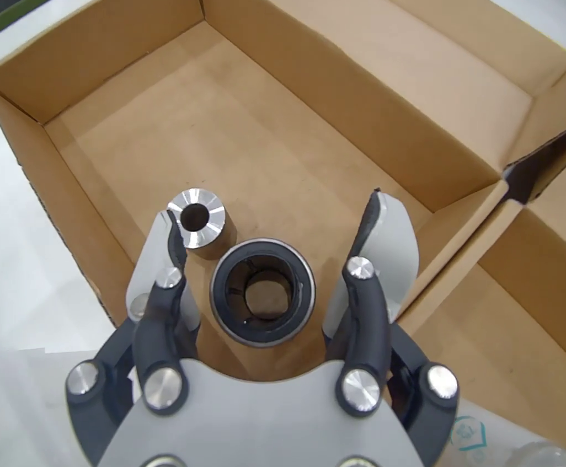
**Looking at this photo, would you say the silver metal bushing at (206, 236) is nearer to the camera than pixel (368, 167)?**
yes

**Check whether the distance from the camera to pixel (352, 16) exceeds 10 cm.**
yes

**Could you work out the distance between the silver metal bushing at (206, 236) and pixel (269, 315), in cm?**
7.5 cm

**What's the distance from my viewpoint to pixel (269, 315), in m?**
0.191 m

